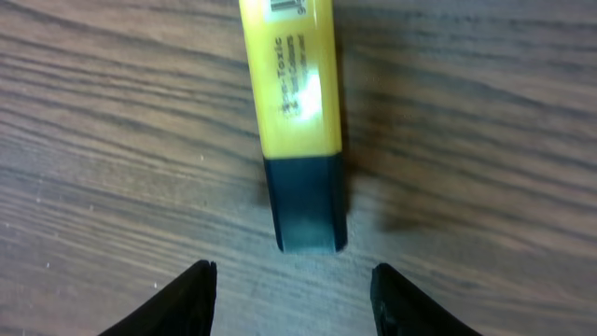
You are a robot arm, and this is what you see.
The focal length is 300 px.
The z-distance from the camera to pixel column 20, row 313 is 168 mm.
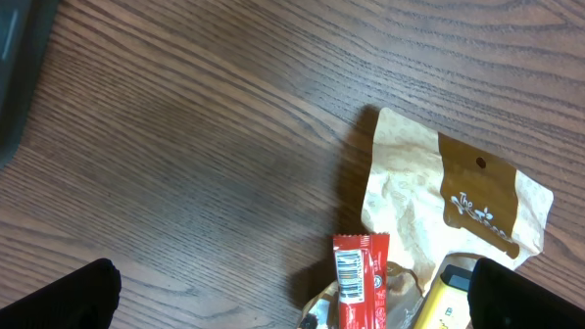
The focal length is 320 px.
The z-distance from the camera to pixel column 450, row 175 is 188 mm.
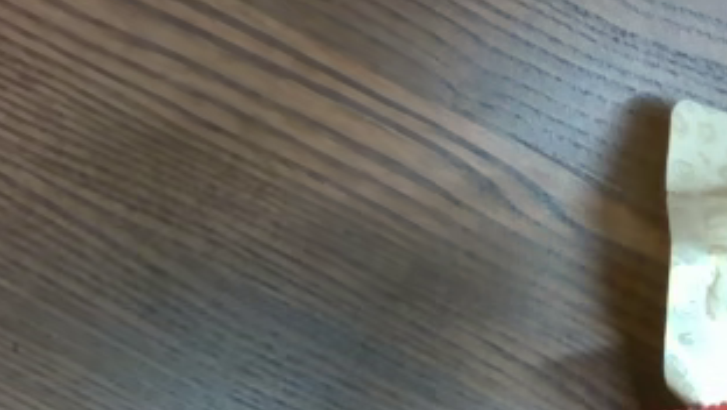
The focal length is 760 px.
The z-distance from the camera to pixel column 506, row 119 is 213 mm.
